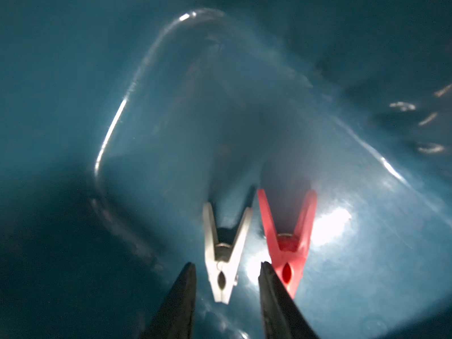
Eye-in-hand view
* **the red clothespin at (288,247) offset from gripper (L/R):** 3 cm to the right
